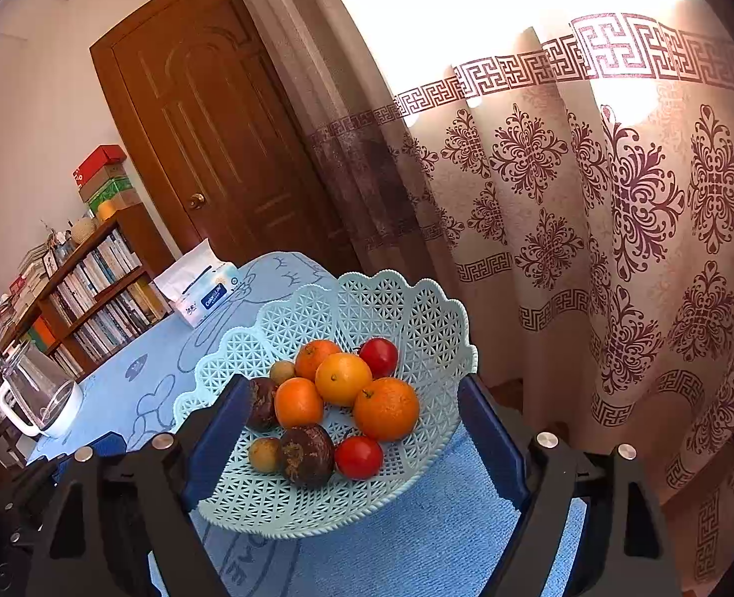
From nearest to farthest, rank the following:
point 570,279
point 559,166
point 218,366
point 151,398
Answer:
point 218,366 → point 151,398 → point 559,166 → point 570,279

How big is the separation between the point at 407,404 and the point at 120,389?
497mm

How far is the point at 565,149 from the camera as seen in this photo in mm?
338

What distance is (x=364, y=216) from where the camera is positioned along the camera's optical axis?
1.008 meters

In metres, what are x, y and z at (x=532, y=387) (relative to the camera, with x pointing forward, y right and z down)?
(0.585, 0.364, 0.193)

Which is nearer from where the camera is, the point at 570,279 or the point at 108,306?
the point at 570,279

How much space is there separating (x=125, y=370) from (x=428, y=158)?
0.724 m

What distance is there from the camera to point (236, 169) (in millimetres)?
1204

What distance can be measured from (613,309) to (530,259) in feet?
0.671

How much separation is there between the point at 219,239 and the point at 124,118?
2.727 feet

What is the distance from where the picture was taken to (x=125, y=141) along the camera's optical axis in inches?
38.44

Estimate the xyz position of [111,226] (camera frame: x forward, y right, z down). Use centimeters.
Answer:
(94.3, -107.7, -30.7)

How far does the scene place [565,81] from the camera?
0.713ft

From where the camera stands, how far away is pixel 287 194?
51.43 inches

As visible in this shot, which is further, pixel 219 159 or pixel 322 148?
pixel 219 159

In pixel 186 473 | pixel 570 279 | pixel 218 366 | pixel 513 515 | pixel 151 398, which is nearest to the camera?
pixel 186 473

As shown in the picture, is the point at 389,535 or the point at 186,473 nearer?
the point at 186,473

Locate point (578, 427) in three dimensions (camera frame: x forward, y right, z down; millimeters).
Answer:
(422, 385, 231)

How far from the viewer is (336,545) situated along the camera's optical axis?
0.125 metres

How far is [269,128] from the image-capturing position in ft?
3.810

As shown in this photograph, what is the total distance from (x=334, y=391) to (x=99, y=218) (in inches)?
55.50

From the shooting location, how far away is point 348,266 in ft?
4.915

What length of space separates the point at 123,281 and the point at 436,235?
1320 millimetres
